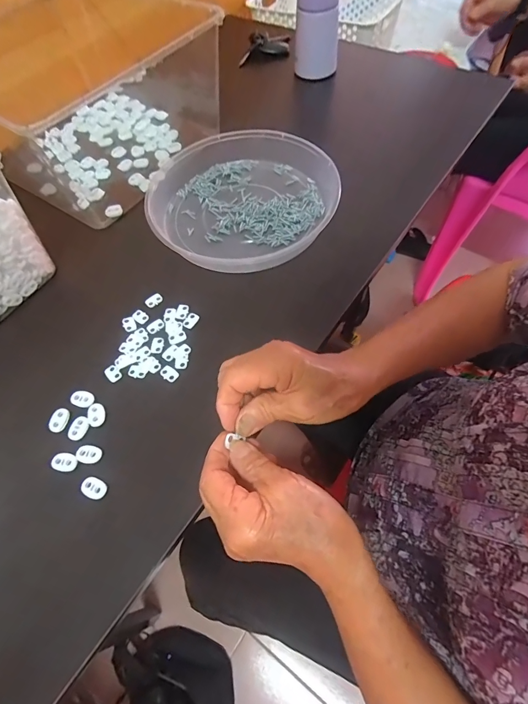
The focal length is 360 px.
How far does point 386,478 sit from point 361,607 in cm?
15.0

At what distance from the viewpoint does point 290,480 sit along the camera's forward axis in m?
0.232

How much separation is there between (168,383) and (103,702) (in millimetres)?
944

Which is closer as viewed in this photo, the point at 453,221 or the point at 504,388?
the point at 504,388

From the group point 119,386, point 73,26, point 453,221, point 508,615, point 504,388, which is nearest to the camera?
point 508,615

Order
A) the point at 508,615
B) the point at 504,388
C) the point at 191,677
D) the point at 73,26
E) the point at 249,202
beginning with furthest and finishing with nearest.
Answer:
the point at 191,677, the point at 73,26, the point at 249,202, the point at 504,388, the point at 508,615

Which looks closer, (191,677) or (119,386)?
(119,386)

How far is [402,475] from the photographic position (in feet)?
1.091

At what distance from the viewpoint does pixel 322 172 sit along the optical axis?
46.5 cm

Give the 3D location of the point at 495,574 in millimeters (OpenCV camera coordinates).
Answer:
(142, 137, 220)

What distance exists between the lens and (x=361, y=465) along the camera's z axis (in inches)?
17.35

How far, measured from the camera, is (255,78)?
697mm

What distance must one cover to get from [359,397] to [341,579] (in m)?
0.117

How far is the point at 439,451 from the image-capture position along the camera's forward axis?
32.1 centimetres

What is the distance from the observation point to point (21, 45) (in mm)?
558

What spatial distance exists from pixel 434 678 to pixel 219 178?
0.559 meters

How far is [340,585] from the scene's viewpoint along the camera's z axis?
8.71 inches

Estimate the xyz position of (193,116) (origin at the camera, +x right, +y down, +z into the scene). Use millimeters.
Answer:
(-113, -377, 573)

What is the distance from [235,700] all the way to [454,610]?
0.869 meters

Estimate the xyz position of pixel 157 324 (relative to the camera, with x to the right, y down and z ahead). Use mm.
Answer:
(-117, -31, 393)

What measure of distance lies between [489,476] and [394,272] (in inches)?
50.16

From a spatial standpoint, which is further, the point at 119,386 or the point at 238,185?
the point at 238,185

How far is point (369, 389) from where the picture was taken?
26.8 cm
